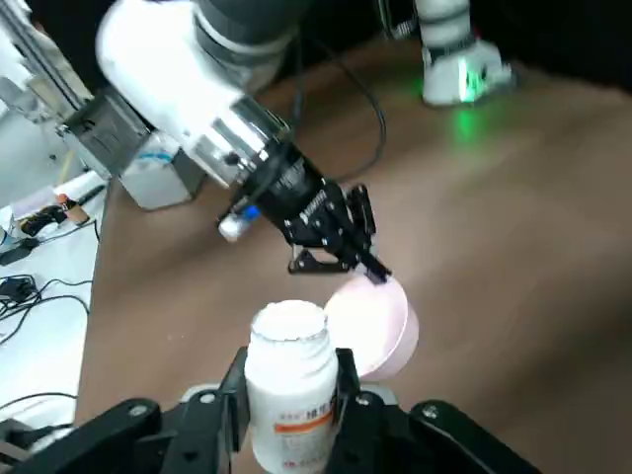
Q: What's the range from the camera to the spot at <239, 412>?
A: 4.7 in.
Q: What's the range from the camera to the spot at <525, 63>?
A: 38.0 in.
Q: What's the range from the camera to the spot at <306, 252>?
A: 18.5 in.
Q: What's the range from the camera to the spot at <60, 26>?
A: 45.8 in.
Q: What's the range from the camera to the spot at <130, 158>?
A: 40.0 in.
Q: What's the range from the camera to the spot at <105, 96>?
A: 40.9 in.
